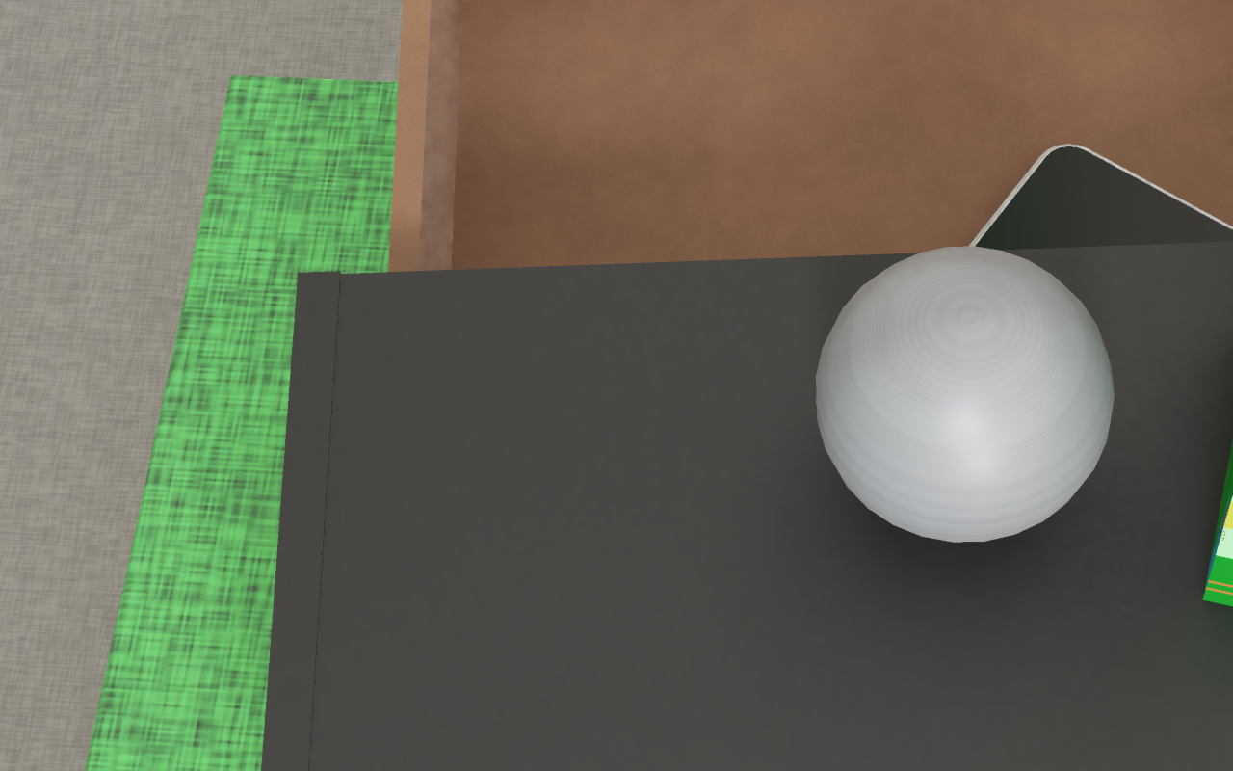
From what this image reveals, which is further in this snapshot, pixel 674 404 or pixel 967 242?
pixel 967 242

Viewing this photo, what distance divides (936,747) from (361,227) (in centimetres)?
57.4

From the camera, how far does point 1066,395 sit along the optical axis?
56.8cm

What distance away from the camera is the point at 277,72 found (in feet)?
7.634

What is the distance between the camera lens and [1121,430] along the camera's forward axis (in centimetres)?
62.6

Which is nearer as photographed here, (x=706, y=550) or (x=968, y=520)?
(x=968, y=520)

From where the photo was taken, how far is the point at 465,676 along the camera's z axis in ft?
1.988

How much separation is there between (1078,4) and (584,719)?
0.311 metres

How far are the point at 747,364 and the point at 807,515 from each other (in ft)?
0.143

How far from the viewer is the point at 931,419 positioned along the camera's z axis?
0.564 meters

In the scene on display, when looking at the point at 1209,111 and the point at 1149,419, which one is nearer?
the point at 1149,419

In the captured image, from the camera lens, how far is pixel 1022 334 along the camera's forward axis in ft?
1.856

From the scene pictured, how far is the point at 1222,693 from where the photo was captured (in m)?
0.591

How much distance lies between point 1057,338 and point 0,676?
1608 millimetres

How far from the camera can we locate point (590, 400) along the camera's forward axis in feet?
2.099

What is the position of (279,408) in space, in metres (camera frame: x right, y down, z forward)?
(-0.137, 0.009, 1.073)

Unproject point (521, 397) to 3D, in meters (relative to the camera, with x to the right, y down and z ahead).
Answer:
(-0.023, 0.003, 0.642)
